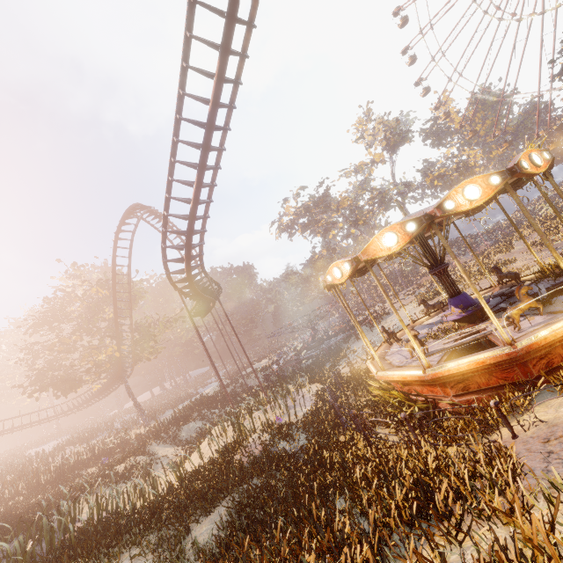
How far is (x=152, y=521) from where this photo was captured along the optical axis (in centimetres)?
881

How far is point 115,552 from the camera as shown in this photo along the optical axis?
691 cm

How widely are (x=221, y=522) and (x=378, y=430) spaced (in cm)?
573

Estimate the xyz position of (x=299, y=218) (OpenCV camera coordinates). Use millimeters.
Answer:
(3620, -12624, 56500)

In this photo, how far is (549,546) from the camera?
2.46 meters

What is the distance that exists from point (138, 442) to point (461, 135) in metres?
89.9

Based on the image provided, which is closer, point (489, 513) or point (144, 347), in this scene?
point (489, 513)

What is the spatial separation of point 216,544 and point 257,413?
10962 mm

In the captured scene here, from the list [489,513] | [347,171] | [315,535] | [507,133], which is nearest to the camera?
[489,513]

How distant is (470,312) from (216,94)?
39.1 feet

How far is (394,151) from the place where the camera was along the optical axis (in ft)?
190

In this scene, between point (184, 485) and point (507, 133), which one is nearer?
point (184, 485)

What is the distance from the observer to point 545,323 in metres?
6.83

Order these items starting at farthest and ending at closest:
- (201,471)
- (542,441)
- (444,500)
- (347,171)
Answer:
(347,171), (201,471), (542,441), (444,500)

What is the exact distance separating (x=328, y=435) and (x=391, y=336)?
4.54 metres

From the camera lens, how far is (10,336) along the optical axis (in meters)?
52.7

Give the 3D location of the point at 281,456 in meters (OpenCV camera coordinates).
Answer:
(-0.02, 5.98, 9.64)

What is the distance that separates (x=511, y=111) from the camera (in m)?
64.8

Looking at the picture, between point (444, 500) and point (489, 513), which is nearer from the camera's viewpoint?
point (489, 513)

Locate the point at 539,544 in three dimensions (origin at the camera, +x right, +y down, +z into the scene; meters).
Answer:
(2.41, 2.46, 2.63)

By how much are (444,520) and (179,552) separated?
18.9ft

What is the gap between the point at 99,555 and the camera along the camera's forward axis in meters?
7.15

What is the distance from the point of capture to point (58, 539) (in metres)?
9.18
